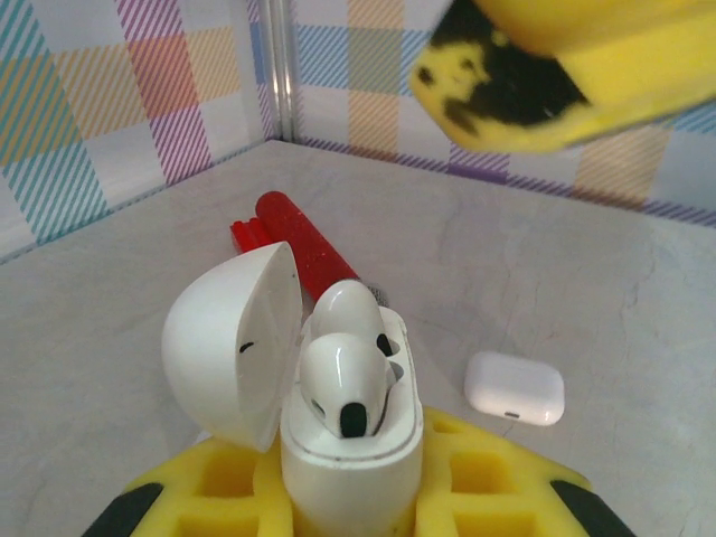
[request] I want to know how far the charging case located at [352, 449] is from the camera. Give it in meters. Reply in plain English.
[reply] In camera coordinates, the charging case located at [352, 449] has a depth of 0.053 m.
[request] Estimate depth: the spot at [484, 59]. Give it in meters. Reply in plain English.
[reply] The scene depth at the spot at [484, 59] is 0.068 m.
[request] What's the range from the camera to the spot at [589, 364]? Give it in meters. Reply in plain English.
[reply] Relative to the camera, the spot at [589, 364] sits at a depth of 0.308 m.
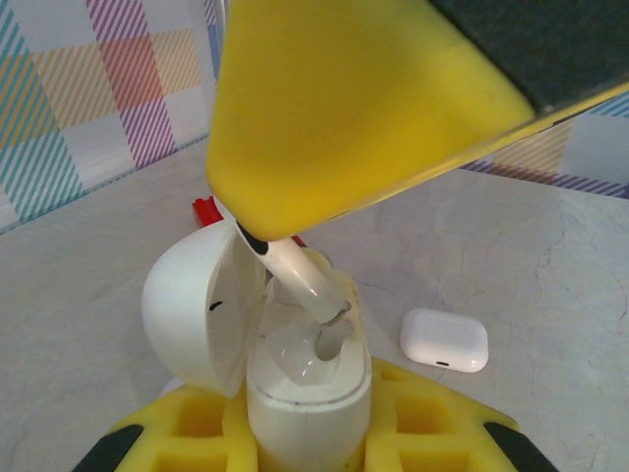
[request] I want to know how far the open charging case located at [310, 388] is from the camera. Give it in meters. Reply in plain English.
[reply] In camera coordinates, the open charging case located at [310, 388] has a depth of 0.054 m.
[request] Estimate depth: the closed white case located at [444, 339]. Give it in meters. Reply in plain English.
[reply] The scene depth at the closed white case located at [444, 339] is 0.265 m.
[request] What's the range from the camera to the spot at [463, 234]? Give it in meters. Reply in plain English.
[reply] Relative to the camera, the spot at [463, 234] sits at a depth of 0.410 m.
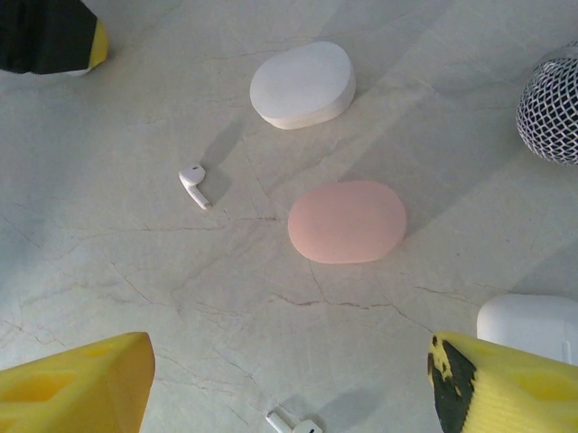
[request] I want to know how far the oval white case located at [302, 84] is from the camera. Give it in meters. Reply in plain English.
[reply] In camera coordinates, the oval white case located at [302, 84] has a depth of 0.192 m.
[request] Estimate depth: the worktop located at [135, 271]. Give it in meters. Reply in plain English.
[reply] The scene depth at the worktop located at [135, 271] is 0.250 m.
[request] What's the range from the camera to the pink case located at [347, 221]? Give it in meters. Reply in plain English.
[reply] Relative to the camera, the pink case located at [347, 221] sits at a depth of 0.174 m.
